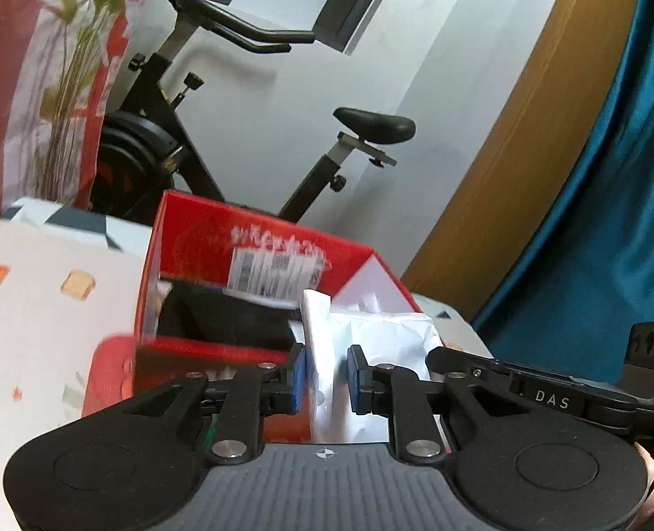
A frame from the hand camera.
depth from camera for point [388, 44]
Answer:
1.036 m
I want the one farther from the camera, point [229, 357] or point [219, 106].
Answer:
Point [219, 106]
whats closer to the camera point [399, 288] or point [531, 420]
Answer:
Point [531, 420]
